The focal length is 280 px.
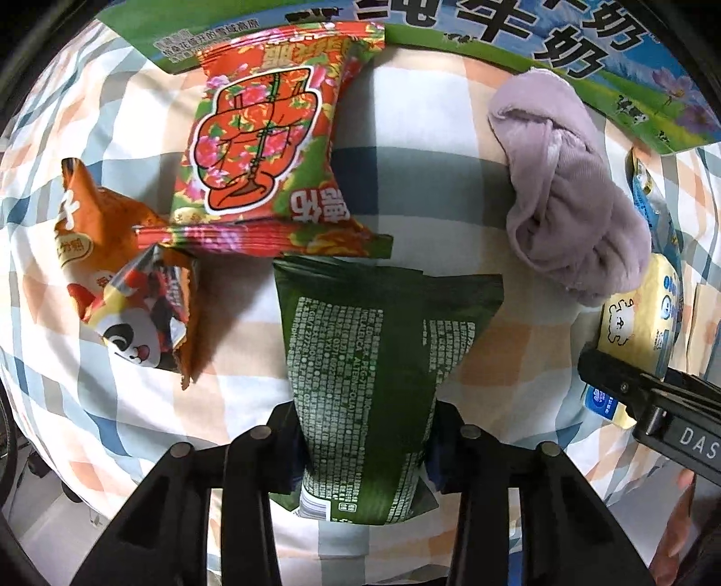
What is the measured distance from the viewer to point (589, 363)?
106mm

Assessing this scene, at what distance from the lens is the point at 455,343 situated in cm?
8.2

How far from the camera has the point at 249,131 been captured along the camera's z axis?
0.248 feet

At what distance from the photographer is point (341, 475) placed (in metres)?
0.08

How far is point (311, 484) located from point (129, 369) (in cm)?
12.5

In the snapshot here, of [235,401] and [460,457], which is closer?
[460,457]

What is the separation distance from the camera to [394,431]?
0.253 feet

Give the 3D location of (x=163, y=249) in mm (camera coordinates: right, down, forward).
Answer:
(-72, -21, 80)

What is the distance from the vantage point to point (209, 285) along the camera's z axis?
0.11 m

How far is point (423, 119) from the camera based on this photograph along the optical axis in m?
0.10

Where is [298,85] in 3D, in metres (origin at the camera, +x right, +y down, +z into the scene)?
(-0.023, -0.078, 0.073)

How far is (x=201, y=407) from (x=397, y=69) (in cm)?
19.0

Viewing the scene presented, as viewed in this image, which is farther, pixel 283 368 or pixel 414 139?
pixel 283 368

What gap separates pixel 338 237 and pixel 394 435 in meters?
0.06

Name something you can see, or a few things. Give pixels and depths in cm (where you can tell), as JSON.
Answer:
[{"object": "green packet", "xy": [378, 360], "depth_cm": 7.9}, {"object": "lilac sock", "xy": [568, 193]}, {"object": "cardboard box", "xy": [517, 40]}, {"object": "checked cloth", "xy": [405, 171]}, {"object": "red floral snack bag", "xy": [270, 144], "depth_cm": 7.7}, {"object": "orange panda snack bag", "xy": [117, 280]}]

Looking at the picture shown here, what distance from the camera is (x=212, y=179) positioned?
0.08 meters

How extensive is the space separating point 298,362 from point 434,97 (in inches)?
4.73

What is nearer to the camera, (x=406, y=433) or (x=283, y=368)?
(x=406, y=433)
